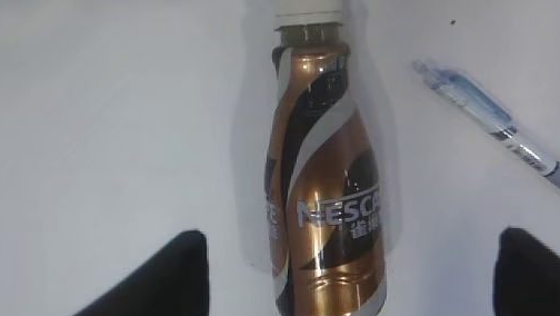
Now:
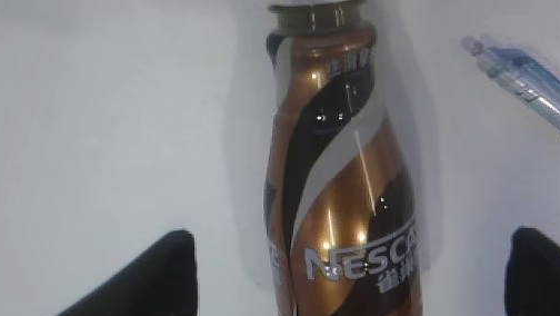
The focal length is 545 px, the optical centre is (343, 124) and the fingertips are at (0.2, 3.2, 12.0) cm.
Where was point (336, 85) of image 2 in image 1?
[322, 80]
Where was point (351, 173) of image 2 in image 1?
[332, 144]
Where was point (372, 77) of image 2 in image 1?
[347, 79]
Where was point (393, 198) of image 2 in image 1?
[363, 167]
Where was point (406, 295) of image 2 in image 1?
[371, 245]
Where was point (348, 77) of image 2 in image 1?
[330, 75]
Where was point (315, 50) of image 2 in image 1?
[307, 56]
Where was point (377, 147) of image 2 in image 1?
[350, 128]
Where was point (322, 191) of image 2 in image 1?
[311, 157]
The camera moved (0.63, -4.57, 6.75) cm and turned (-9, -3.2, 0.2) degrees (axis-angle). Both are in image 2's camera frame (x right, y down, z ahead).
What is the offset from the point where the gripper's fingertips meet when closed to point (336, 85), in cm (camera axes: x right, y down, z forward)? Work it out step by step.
Match in image 1: (322, 80)
Lens distortion: small
Corrected for the turn = (322, 80) rotated by (9, 3.2, -0.2) degrees = (352, -8)
Disparity in y = -8 - 85 = -93 px
Pixels from centre = -8 - 124 = -132 px
Depth = (focal length × move down - pixels from centre × move ahead) / disparity = (545 × (-4.57) - (-132) × 6.75) / (-93) = (-2490.65 - (-891)) / (-93) = -1599.65 / (-93) = 17.2 cm
Right of the camera = (x - centre x) × depth / focal length = (336 - 343) × 17.2 / 545 = -0.2 cm
Down from the camera = (y - centre y) × depth / focal length = (85 - 124) × 17.2 / 545 = -1.2 cm
From the fingertips = (right, down, depth) - fingertips = (-0.2, -1.2, 17.2) - (0.2, 3.2, 12.0) = (-0.4, -4.4, 5.2) cm
Would closing now pinch that exact spot? no
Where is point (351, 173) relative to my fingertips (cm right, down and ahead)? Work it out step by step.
Match in image 1: (332, 144)
Lens distortion: small
Corrected for the turn = (332, 144) rotated by (9, 3.2, -0.2) degrees = (362, 58)
Disparity in y = 58 - 173 = -115 px
Pixels from centre = 58 - 124 = -66 px
Depth = (focal length × move down - pixels from centre × move ahead) / disparity = (545 × (-4.57) - (-66) × 6.75) / (-115) = (-2490.65 - (-445.5)) / (-115) = -2045.15 / (-115) = 17.8 cm
Right of the camera = (x - centre x) × depth / focal length = (351 - 343) × 17.8 / 545 = 0.3 cm
Down from the camera = (y - centre y) × depth / focal length = (173 - 124) × 17.8 / 545 = 1.6 cm
From the fingertips = (right, down, depth) - fingertips = (0.3, 1.6, 17.8) - (0.2, 3.2, 12.0) = (0.1, -1.6, 5.8) cm
Would closing now pinch that exact spot? no
